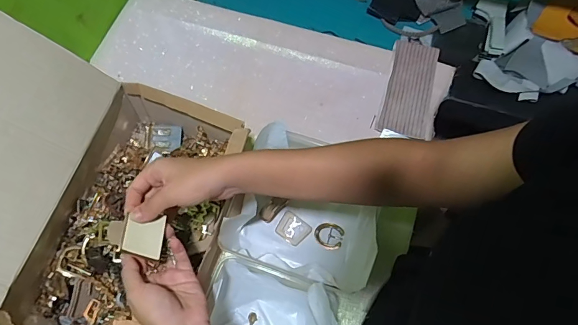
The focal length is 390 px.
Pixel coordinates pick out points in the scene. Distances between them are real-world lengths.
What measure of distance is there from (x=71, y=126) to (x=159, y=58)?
243 millimetres

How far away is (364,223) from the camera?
1.859 ft

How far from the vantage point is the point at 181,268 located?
427 millimetres

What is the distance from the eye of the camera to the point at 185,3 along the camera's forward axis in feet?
2.46

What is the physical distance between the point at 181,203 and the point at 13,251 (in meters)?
0.23

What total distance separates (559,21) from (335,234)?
0.69 meters

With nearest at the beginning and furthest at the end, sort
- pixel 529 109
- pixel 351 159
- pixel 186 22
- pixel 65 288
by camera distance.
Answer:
pixel 351 159 → pixel 65 288 → pixel 186 22 → pixel 529 109

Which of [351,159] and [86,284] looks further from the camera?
[86,284]

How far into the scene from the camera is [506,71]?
862 mm

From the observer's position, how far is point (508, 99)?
0.84m

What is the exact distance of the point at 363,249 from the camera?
561 millimetres

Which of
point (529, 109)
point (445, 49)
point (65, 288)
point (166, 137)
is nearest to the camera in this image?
point (65, 288)

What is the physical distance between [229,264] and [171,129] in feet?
0.81

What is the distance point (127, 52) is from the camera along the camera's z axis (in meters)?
0.71

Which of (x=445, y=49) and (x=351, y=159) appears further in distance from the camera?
(x=445, y=49)

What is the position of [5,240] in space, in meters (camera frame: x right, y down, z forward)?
(-0.329, 0.090, 0.457)

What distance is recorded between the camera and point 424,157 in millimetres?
374

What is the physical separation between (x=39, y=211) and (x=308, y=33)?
520 millimetres

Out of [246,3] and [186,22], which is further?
[246,3]

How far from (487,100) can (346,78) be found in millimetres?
350

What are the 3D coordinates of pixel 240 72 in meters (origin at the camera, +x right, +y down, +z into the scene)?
(-0.087, -0.161, 0.706)

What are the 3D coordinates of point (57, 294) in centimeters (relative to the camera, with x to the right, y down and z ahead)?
(-29.6, 16.8, 50.2)

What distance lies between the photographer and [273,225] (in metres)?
0.59
